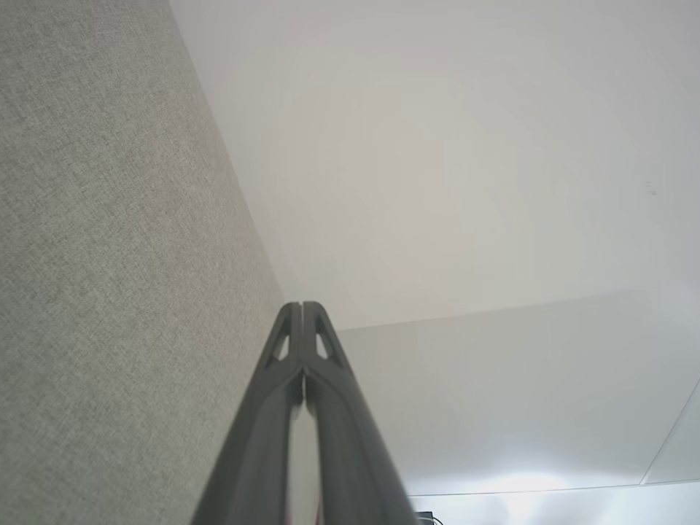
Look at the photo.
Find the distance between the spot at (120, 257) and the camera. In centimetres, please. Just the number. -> 18.5
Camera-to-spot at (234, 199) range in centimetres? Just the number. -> 37.5
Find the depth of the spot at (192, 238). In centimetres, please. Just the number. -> 26.1
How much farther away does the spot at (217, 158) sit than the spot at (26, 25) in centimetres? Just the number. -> 20.5
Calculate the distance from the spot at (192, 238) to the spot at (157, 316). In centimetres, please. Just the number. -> 7.4
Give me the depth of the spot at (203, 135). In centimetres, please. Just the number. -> 32.1
